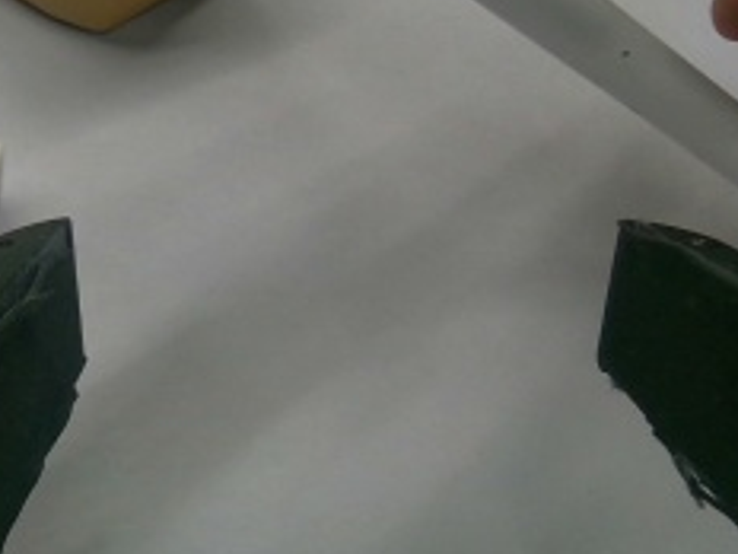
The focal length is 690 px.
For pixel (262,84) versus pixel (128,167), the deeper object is pixel (262,84).
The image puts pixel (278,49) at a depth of 0.186 m.
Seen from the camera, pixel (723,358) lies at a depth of 0.085 m.
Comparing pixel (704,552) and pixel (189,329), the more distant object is pixel (704,552).
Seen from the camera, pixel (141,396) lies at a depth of 0.128 m.
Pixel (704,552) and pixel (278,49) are 0.158 m apart.
